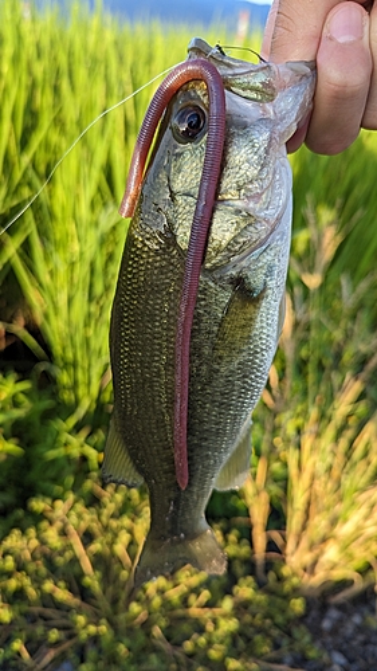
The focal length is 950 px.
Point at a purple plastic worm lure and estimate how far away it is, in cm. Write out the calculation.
Location: (196, 227)
Opposite edges: (180, 485), (188, 62)
Apparent size = sqrt((188 - 180)^2 + (485 - 62)^2) = 423 px
Real size: about 14.0 cm
Depth = focal length * real size / apparent size = 950 * 14.0 / 423 = 31.4 cm
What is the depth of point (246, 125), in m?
0.333
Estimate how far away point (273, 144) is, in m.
0.339
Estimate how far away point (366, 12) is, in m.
0.352
